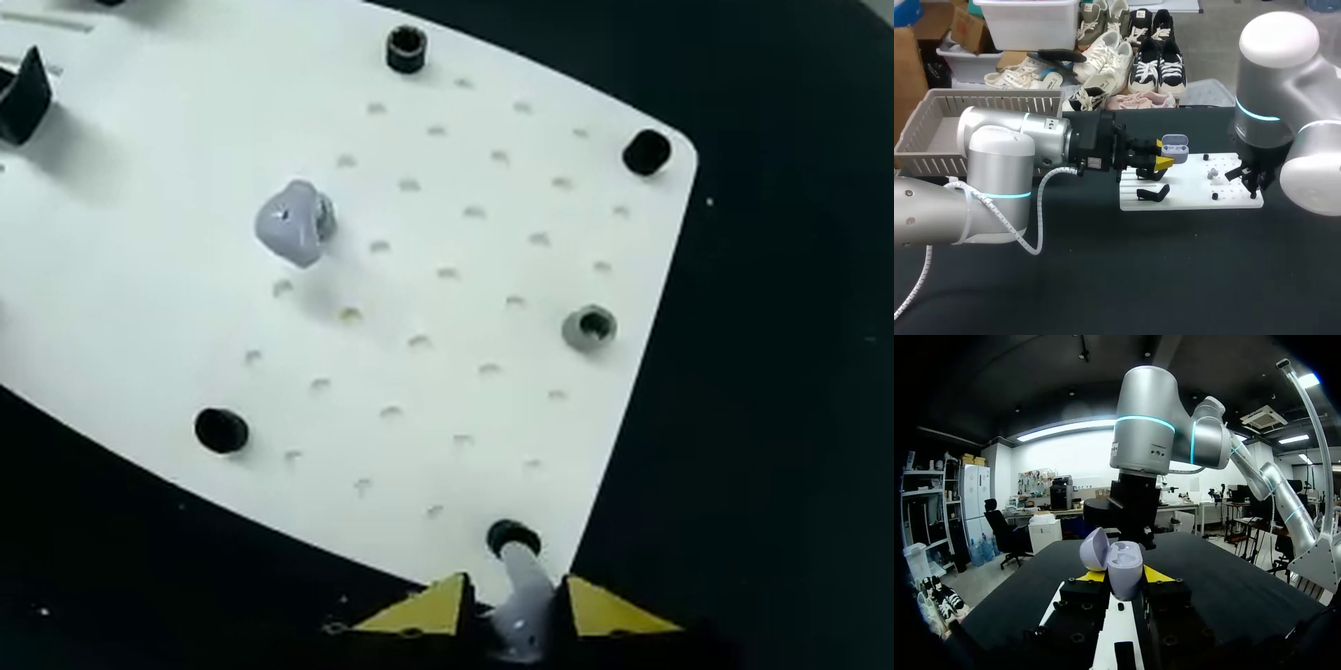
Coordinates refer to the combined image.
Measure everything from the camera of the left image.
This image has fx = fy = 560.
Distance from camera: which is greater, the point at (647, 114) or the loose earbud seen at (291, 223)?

the point at (647, 114)

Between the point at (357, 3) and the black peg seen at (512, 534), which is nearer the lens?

the black peg seen at (512, 534)

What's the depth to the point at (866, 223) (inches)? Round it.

7in

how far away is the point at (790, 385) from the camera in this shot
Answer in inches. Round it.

7in

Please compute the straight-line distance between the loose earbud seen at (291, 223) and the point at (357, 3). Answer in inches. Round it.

4in

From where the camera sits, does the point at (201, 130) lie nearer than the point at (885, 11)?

yes

